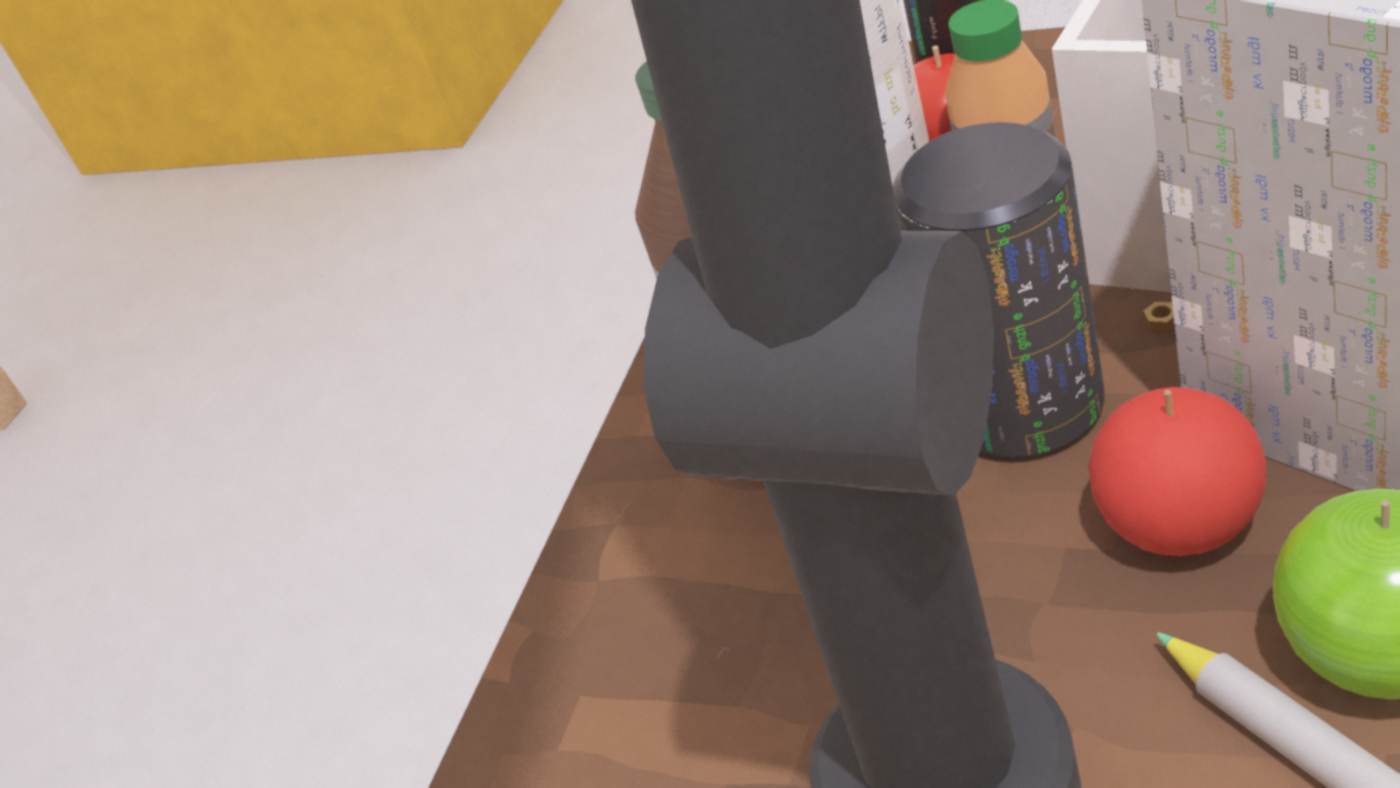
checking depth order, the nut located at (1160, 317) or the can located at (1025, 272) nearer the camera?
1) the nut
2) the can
2

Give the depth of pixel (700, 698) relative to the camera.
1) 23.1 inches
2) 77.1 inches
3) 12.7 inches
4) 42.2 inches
1

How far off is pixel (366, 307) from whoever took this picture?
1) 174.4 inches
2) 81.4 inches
2

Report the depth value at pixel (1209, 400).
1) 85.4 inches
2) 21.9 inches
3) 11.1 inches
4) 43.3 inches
2

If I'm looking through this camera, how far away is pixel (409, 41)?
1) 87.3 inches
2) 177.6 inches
1

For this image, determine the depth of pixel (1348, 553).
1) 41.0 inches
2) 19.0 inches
2

